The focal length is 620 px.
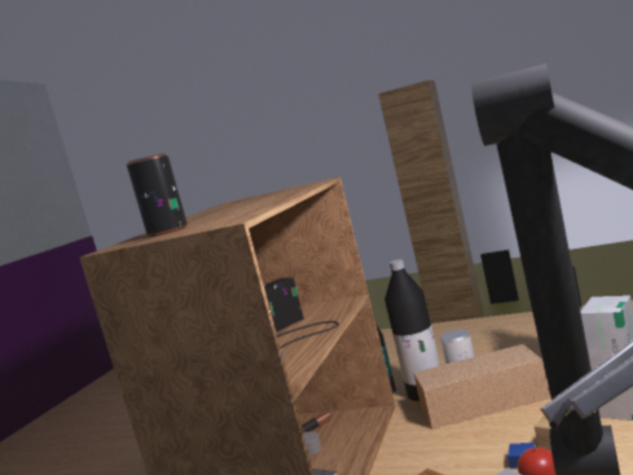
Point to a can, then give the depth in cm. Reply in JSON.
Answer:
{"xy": [157, 194], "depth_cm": 96.4}

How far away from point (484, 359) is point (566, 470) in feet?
1.679

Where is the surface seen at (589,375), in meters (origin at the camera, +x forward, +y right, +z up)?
(0.525, 0.231, -0.117)

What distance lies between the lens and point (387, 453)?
46.90 inches

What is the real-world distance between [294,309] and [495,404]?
0.442 meters

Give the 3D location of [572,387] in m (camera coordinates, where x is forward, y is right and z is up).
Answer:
(0.521, 0.215, -0.126)

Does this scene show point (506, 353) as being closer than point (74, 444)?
Yes

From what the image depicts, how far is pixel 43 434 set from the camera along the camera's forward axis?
1.759 m

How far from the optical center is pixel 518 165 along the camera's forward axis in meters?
0.663

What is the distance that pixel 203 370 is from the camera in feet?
3.002

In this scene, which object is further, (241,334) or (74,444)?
(74,444)

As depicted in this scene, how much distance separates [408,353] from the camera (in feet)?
4.454

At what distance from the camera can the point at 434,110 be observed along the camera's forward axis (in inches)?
111.00

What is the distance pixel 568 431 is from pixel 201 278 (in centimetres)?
52.4

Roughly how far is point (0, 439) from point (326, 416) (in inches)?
40.32

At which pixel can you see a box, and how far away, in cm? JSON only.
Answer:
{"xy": [480, 386], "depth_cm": 123.1}

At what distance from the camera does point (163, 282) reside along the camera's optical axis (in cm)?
90.2

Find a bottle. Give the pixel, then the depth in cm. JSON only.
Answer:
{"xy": [409, 326], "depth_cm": 134.3}

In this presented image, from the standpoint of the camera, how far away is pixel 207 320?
2.933 ft

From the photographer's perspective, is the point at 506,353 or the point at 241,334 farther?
the point at 506,353
